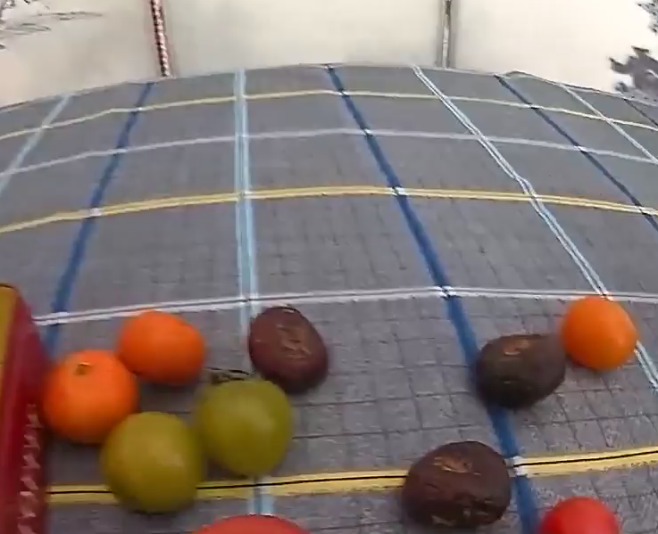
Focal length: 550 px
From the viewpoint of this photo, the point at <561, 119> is 54.8 cm away.
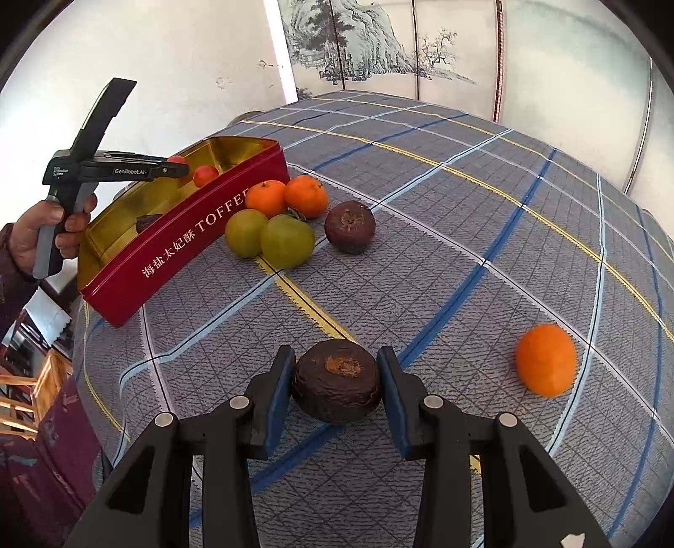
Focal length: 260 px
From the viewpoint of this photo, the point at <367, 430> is 11.0 cm away.
